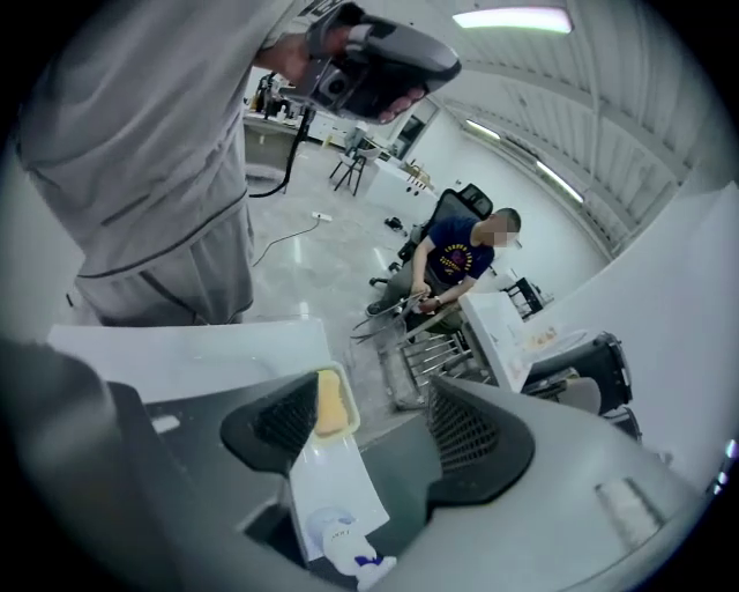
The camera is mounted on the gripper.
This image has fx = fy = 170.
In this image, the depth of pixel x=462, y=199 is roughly 1.28 metres.
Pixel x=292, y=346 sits 0.28 metres from the camera.
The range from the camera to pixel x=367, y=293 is 1.56 metres.
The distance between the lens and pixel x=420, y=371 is 1.21 metres.
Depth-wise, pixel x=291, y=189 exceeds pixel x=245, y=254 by 1.56 metres.
